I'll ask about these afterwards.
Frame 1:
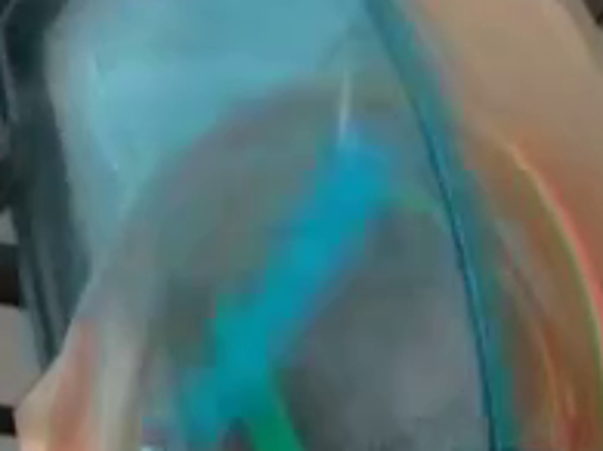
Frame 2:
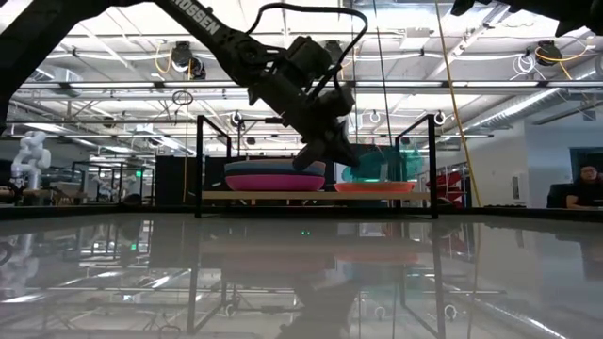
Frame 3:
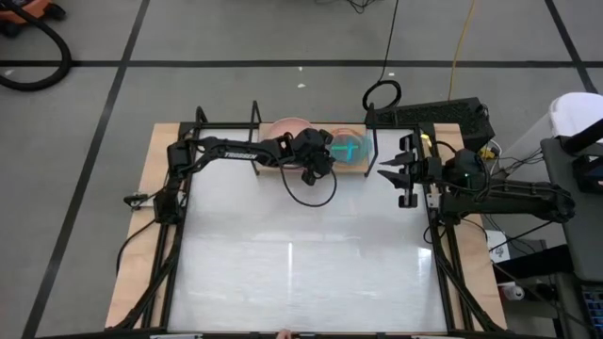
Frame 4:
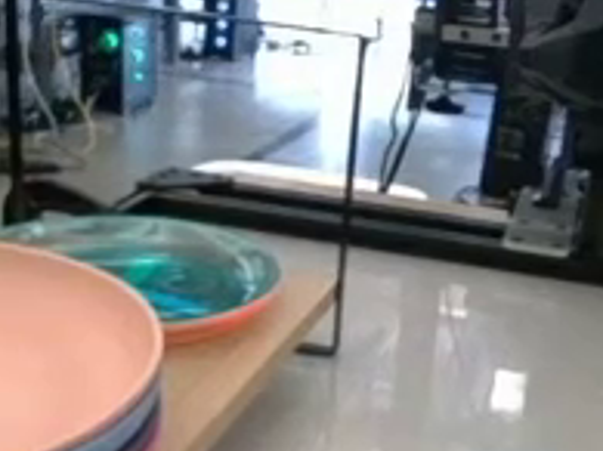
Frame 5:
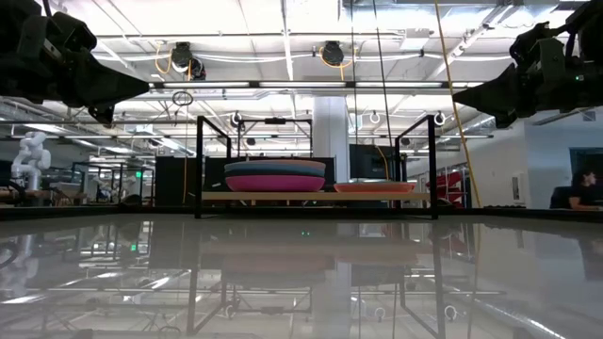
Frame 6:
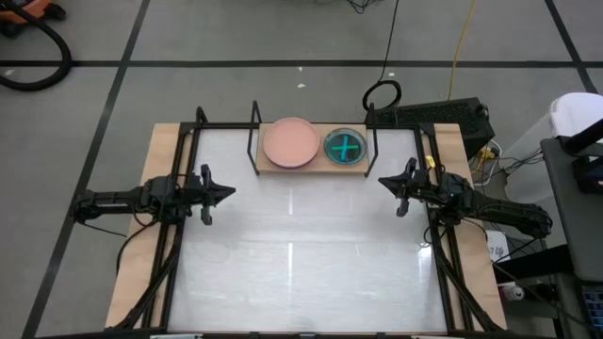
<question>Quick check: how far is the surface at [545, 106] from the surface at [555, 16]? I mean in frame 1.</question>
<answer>1.6 cm.</answer>
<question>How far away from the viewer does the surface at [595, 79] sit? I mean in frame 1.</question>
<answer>15.9 cm.</answer>
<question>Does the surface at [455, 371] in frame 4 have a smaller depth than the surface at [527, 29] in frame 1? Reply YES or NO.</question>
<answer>NO.</answer>
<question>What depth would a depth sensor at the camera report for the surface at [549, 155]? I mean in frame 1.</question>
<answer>16.0 cm.</answer>
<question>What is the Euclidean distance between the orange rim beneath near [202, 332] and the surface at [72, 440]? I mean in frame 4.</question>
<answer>19.0 cm.</answer>
